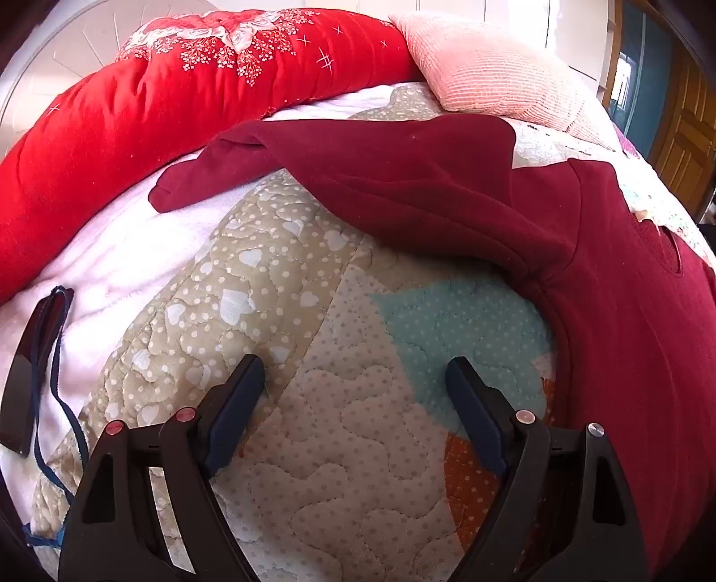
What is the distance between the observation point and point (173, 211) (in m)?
0.193

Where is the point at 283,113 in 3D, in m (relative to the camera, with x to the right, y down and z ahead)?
(-0.103, -0.259, 0.329)

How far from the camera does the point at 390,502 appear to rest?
0.248ft

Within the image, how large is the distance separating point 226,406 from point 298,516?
47 mm

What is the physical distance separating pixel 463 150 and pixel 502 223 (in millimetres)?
57

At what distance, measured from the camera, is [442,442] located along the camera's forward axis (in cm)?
8.9

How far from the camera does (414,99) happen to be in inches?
13.57

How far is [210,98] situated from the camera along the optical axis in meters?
0.213

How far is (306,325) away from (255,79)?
306 mm

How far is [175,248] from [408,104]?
35.3cm

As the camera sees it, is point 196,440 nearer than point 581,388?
Yes

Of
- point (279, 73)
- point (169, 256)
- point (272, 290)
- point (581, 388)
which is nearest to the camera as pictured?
point (581, 388)

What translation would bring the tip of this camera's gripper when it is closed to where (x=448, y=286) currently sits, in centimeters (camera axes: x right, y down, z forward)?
(4.8, -3.8, 0.6)

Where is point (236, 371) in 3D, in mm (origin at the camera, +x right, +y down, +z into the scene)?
(-44, 30, 94)

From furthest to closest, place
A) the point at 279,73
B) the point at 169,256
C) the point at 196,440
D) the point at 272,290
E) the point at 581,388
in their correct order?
the point at 279,73 > the point at 169,256 > the point at 272,290 > the point at 581,388 > the point at 196,440

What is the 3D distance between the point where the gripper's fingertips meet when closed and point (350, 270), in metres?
0.048

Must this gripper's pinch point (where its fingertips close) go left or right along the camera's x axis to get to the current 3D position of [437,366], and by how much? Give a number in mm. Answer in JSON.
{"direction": "right", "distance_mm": 35}

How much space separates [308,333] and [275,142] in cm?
12.7

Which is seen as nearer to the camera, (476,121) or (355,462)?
(355,462)

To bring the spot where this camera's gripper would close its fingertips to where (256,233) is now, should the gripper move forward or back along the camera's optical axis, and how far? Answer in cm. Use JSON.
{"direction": "forward", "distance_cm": 2.2}

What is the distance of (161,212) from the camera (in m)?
0.194

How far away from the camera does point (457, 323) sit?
123 mm

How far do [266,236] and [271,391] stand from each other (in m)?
0.089

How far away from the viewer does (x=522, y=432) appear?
6.2 cm

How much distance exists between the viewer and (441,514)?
0.231ft

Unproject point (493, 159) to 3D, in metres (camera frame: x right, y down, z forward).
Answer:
(0.087, -0.083, 0.142)

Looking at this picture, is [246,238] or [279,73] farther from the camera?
[279,73]
